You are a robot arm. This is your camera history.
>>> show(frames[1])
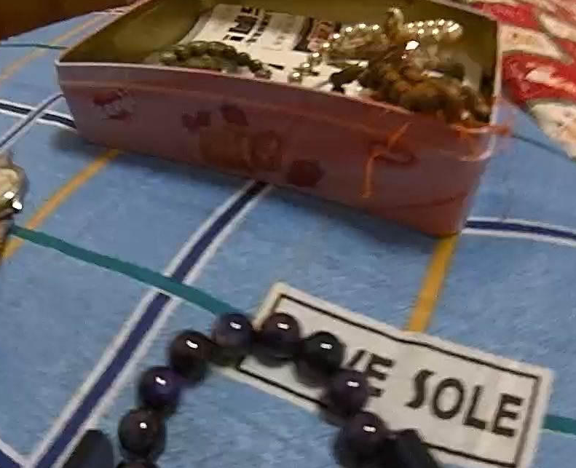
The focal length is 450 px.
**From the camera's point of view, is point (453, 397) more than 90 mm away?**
yes

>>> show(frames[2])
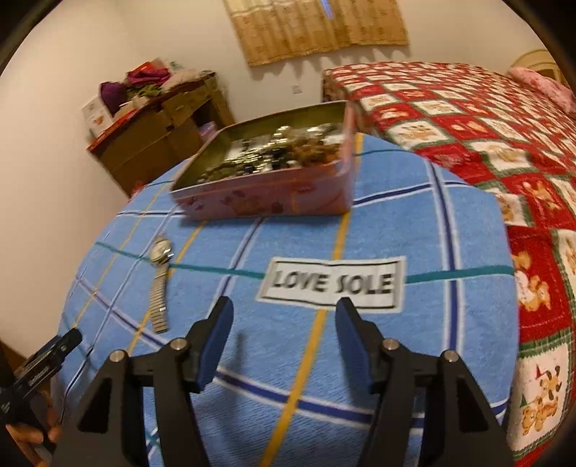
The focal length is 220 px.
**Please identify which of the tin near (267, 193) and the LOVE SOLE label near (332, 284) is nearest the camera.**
the LOVE SOLE label

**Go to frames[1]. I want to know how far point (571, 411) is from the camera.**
107 mm

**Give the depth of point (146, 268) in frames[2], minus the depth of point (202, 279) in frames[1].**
76 mm

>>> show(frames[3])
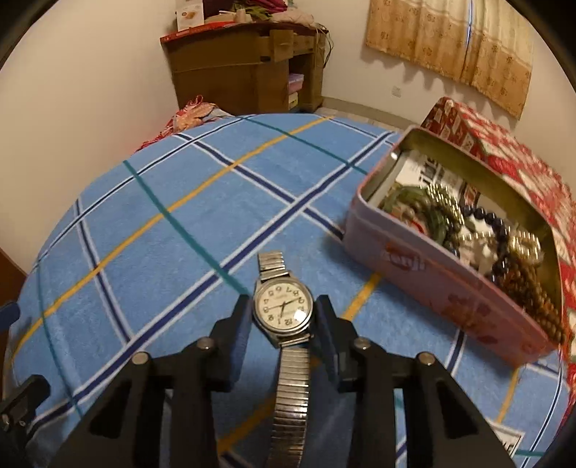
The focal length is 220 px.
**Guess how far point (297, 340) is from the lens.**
108 mm

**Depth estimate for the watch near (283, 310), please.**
115 mm

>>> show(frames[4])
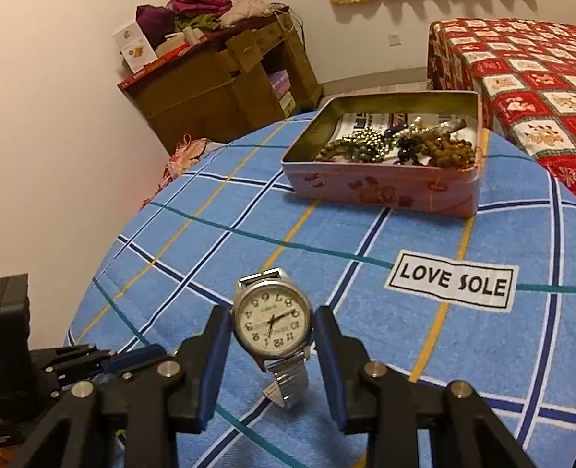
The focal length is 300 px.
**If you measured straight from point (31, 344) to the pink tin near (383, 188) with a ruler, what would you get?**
1288 mm

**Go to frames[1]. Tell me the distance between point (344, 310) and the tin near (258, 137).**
74 mm

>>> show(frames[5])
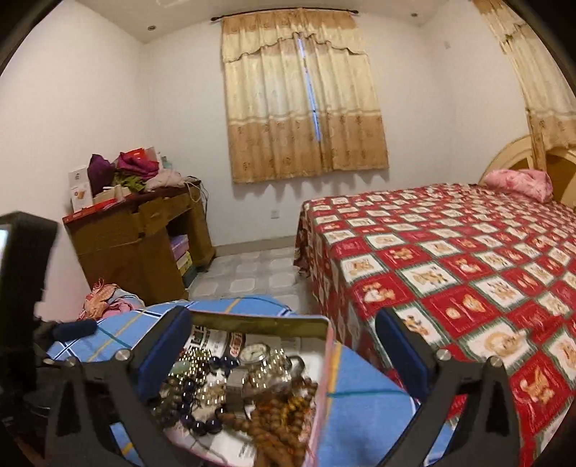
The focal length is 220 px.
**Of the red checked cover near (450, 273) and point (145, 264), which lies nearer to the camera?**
the red checked cover near (450, 273)

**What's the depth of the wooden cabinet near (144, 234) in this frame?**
963 mm

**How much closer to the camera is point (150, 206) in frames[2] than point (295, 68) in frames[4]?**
1388 mm

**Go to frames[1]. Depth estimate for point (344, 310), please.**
142 mm

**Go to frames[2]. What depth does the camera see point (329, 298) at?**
133 mm

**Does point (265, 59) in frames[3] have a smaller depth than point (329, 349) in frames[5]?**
no

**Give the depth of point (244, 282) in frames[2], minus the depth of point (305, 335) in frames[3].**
54 mm

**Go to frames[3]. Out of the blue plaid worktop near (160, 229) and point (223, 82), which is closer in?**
the blue plaid worktop near (160, 229)

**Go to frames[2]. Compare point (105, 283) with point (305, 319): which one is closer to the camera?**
point (305, 319)

